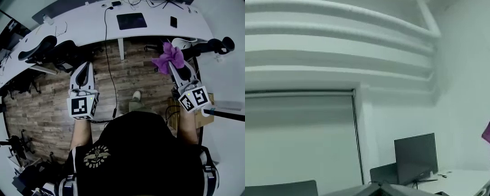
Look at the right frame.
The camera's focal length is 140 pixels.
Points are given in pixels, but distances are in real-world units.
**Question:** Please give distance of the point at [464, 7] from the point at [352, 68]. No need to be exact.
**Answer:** Straight line: 1.6 metres.

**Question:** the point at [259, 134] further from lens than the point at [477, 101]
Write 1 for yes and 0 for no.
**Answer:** 0

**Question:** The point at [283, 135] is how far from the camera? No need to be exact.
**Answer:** Estimated at 1.1 metres.

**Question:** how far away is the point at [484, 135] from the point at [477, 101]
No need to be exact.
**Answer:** Around 1.3 metres.

